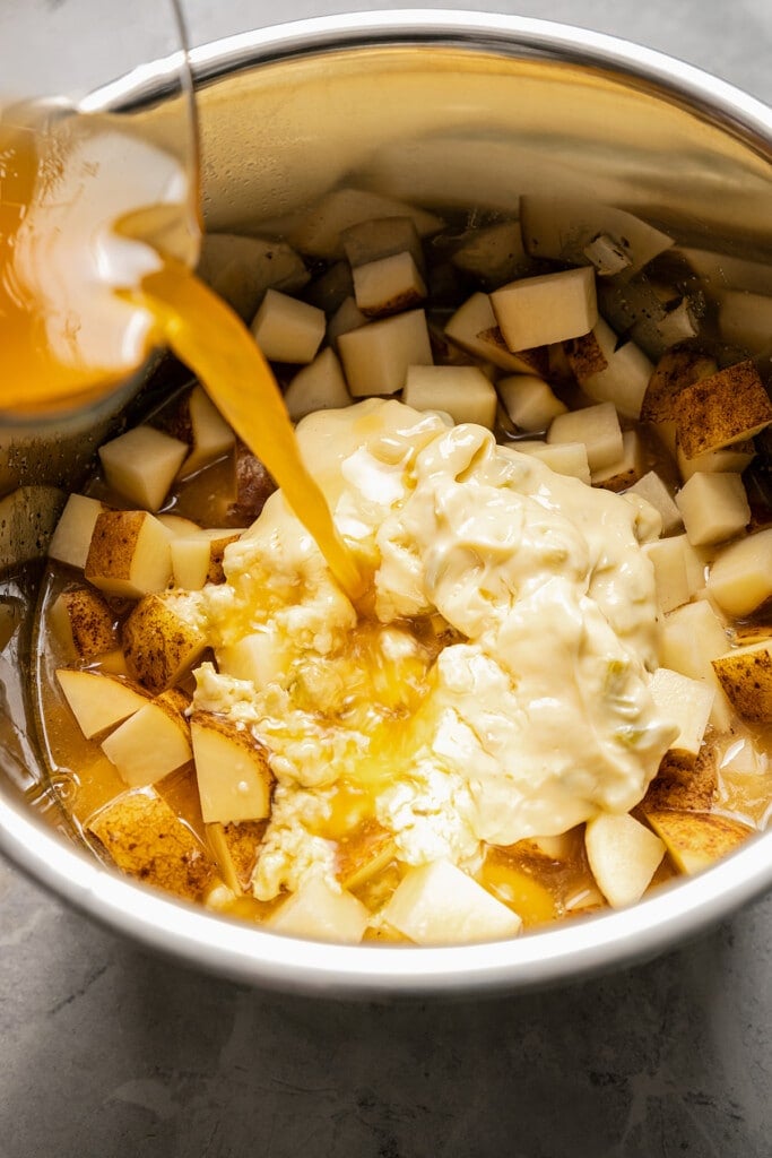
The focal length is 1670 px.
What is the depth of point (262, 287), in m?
0.51
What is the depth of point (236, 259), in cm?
49.8
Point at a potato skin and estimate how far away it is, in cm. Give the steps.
Pixel: (159, 642)
Edges: (153, 595), (165, 689)
Size in the image = sqrt((165 - 153)**2 + (689 - 595)**2) = 95 px
Actual size ~ 2.6 cm
Depth = focal length * actual size / size in the image = 1670 * 2.6 / 95 = 45.7 cm
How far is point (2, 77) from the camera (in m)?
0.41
